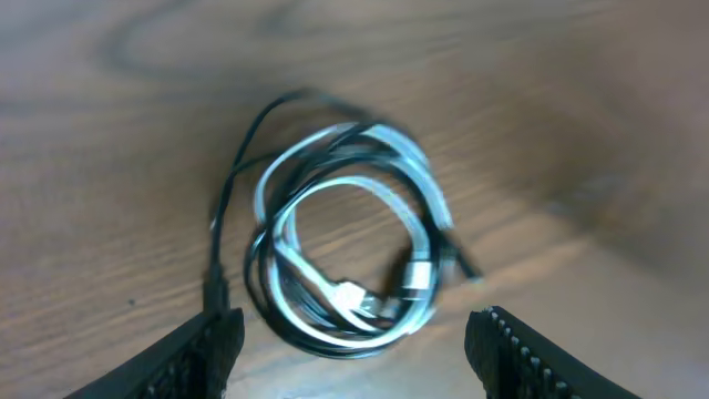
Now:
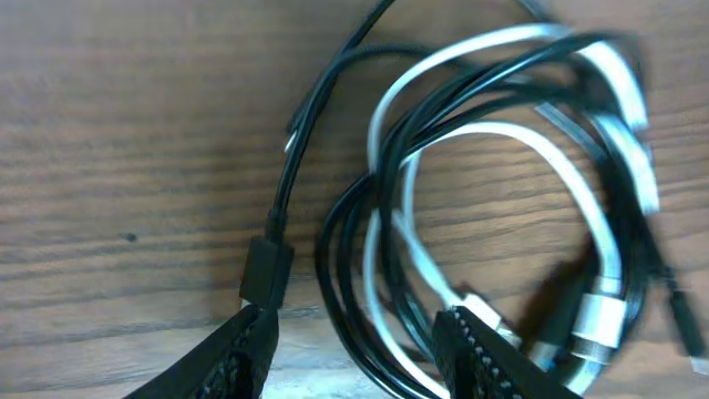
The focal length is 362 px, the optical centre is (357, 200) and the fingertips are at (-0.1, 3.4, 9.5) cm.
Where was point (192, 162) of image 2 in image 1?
[159, 249]
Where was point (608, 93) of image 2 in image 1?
[393, 149]
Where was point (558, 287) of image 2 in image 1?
[400, 264]
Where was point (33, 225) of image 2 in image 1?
[73, 311]
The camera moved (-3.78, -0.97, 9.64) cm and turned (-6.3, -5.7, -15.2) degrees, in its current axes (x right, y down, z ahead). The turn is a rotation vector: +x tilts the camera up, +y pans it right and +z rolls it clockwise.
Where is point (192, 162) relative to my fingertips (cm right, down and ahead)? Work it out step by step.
Match in image 1: (159, 249)
Lens distortion: small, but the parallax is too slight for a reliable depth
Depth ≈ 12.3 cm
Right of the camera = (x - centre x) * depth / focal length = (192 - 357) * 12.3 / 362 = -5.6 cm
Down from the camera = (y - centre y) * depth / focal length = (162 - 200) * 12.3 / 362 = -1.3 cm
From the fingertips = (right, down, depth) - fingertips = (-5.6, -1.3, 12.3) - (-0.1, 3.4, 9.5) = (-5.5, -4.7, 2.8) cm
Between the fingers? no
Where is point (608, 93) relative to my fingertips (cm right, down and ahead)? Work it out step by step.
Match in image 1: (393, 149)
Lens distortion: small
Corrected for the turn = (393, 149) rotated by (6.3, 5.7, 15.2) degrees = (449, 123)
Shift in x = 449 - 608 = -159 px
Pixels from centre = 449 - 357 = 92 px
Depth = (focal length * move right - pixels from centre * move ahead) / shift = (362 * (-3.78) - 92 * 9.64) / (-159) = (-1368.36 - 886.88) / (-159) = -2255.24 / (-159) = 14.2 cm
Right of the camera ≈ 10.0 cm
Down from the camera ≈ -4.2 cm
From the fingertips = (right, down, depth) - fingertips = (10.0, -4.2, 14.2) - (-0.1, 3.4, 9.5) = (10.1, -7.6, 4.7) cm
Between the fingers? no
